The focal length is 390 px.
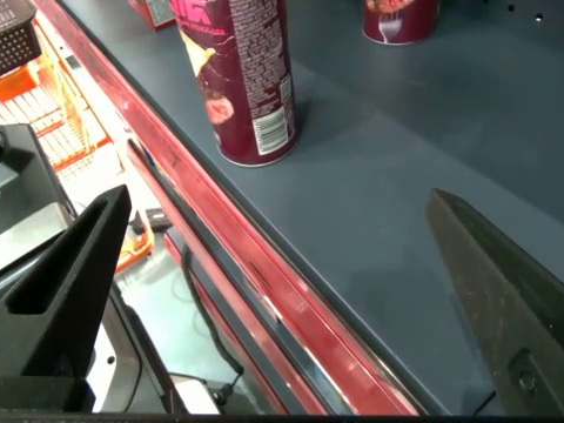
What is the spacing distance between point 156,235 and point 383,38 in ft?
3.689

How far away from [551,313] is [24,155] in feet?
1.888

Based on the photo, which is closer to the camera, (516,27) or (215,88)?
(215,88)

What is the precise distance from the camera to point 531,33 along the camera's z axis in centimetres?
32.9

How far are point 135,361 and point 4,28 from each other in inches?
25.57

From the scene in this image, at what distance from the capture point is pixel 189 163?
32.3 centimetres

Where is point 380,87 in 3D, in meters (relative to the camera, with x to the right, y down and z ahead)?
(0.083, -0.106, 0.336)

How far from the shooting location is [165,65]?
0.404 meters

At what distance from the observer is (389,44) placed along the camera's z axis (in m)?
0.369

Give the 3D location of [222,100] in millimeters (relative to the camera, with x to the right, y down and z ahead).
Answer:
(-41, -76, 261)

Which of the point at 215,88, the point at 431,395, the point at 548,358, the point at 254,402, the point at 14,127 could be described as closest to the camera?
the point at 548,358

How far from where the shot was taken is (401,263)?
0.234 metres

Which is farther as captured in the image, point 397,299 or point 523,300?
point 397,299

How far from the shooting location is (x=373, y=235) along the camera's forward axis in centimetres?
24.9

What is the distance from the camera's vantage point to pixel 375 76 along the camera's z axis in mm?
346

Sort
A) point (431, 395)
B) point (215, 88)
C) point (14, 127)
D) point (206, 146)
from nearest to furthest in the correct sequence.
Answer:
point (431, 395)
point (215, 88)
point (206, 146)
point (14, 127)

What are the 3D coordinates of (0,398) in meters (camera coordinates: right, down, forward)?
(-0.045, 0.030, 0.058)

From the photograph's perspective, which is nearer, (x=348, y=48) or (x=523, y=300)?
(x=523, y=300)

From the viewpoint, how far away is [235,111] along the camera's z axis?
26.4 centimetres

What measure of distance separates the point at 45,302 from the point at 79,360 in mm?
15

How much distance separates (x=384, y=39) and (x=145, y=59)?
251 millimetres

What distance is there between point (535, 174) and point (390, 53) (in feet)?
0.564

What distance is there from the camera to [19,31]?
652 millimetres
